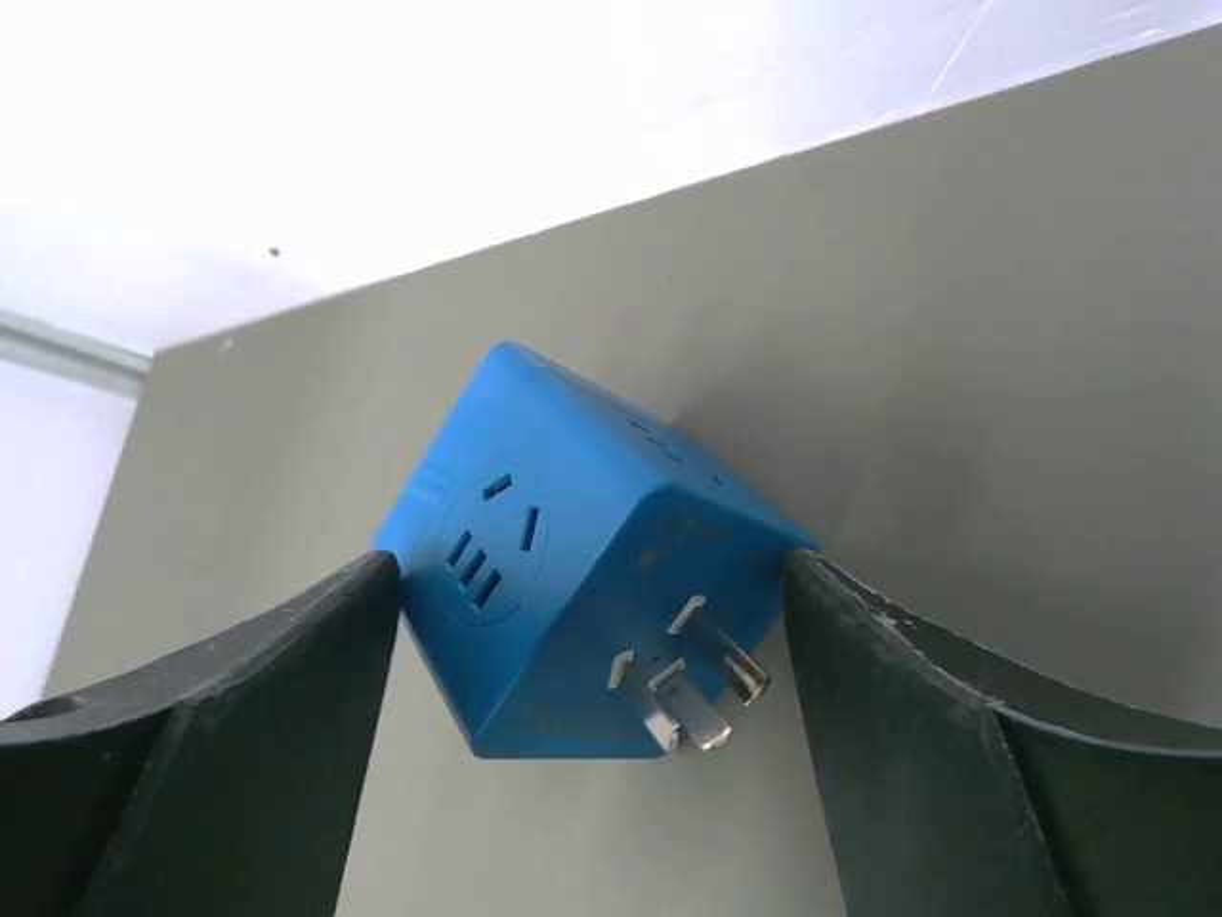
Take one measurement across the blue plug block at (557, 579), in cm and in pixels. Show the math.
Real span ≈ 8.0 cm
Edge pixels: (407, 487), (748, 698)
Apparent span = √((748 - 407)² + (698 - 487)²) = 401 px
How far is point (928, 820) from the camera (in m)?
0.084
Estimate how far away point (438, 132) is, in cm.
21.0
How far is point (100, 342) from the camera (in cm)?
53.8
